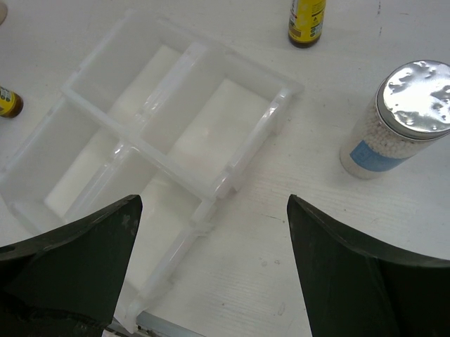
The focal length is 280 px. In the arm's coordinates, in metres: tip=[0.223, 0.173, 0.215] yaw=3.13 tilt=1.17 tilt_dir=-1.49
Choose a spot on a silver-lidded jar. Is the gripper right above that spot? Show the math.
Silver-lidded jar: pixel (404, 116)
Where the gripper would land: (253, 229)
Error right in the picture ≈ 0.124 m
Error up in the picture ≈ 0.065 m
Picture right, in the arm's axes = (cos(yaw), sin(yaw)) = (cos(3.13), sin(3.13)) = (-1.000, 0.012)
Picture up, in the arm's axes = (-sin(yaw), cos(yaw)) = (-0.012, -1.000)
Move = error right × picture right + error up × picture up = 0.124 × (-1.000, 0.012) + 0.065 × (-0.012, -1.000) = (-0.125, -0.064) m
Goal = tip + move = (0.223, 0.173) + (-0.125, -0.064) = (0.098, 0.109) m
Distance to move = √((-0.125)² + (-0.064)²) = 0.140 m
Lined up (within 0.02 m)? 0.140 ≥ 0.02, so no
